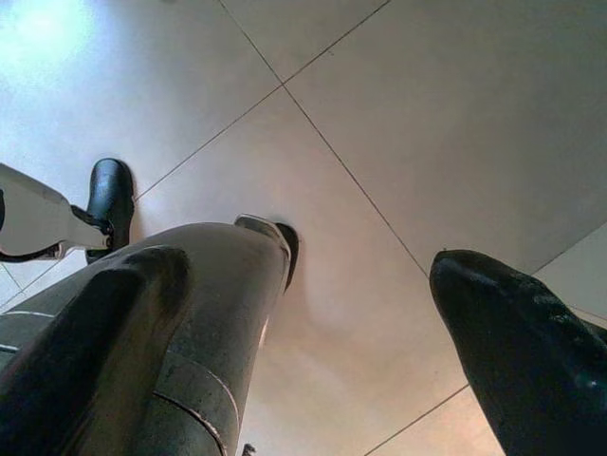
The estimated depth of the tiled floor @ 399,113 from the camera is 58.1 cm.
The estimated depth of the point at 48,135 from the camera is 63.8 cm.
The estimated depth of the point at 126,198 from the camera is 60.9 cm.
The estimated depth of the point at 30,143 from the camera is 64.6 cm.
